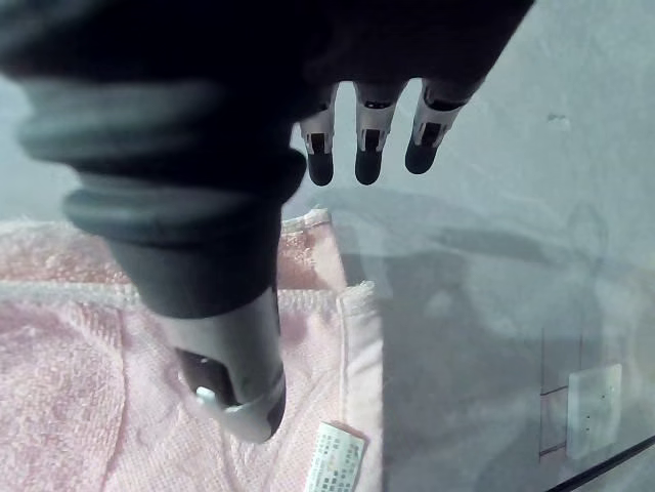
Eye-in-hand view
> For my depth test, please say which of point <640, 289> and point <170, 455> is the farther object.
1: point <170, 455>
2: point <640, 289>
2
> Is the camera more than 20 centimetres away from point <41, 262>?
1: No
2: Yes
1
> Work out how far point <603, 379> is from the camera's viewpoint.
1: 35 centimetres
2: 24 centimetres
1
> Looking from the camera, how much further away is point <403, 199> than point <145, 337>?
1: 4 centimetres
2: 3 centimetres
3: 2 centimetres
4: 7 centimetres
4
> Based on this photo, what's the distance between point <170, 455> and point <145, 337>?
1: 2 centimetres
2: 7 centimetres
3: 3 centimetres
2
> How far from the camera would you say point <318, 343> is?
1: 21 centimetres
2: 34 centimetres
1
